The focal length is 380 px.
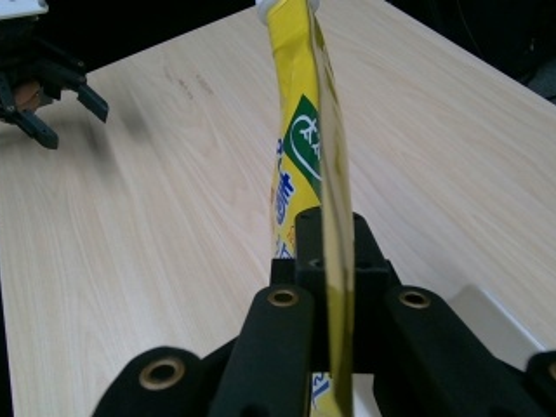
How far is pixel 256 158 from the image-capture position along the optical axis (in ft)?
1.391

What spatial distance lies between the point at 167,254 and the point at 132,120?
0.714 ft

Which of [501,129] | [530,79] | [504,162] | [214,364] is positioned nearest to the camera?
[214,364]

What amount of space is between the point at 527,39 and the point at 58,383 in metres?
1.579

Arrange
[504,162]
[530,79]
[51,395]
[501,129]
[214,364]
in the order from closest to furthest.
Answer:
[214,364]
[51,395]
[504,162]
[501,129]
[530,79]

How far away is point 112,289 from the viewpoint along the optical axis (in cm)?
35.6

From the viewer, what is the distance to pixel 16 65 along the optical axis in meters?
0.401

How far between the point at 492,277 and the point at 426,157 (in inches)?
5.54

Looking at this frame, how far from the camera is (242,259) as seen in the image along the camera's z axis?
0.354m

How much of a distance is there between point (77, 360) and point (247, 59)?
0.420 metres

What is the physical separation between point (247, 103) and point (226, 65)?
9.4 cm

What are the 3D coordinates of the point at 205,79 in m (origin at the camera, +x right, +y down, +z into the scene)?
(-0.099, -0.179, 0.522)

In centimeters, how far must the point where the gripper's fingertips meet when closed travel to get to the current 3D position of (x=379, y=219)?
25.9

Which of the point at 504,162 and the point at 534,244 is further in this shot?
the point at 504,162

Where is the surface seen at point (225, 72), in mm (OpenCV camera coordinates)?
(-73, -190, 526)

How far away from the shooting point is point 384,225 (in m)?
0.353

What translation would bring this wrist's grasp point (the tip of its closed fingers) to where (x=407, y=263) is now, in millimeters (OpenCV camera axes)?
(102, 41, 216)

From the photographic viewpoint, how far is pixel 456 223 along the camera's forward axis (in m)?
0.344

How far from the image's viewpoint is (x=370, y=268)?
0.077m

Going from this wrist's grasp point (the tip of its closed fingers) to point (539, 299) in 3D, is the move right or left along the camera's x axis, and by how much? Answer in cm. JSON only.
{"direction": "right", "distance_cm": 19.8}

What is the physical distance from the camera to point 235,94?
1.619ft

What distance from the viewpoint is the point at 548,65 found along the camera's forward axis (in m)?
1.452

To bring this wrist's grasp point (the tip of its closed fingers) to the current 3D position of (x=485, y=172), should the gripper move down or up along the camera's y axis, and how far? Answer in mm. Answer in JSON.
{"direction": "up", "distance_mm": 42}

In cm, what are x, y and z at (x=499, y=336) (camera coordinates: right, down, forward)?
(13.0, 7.5, 21.7)

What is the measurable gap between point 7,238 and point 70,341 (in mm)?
156

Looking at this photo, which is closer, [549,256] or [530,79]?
[549,256]

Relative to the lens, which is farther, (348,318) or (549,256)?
(549,256)
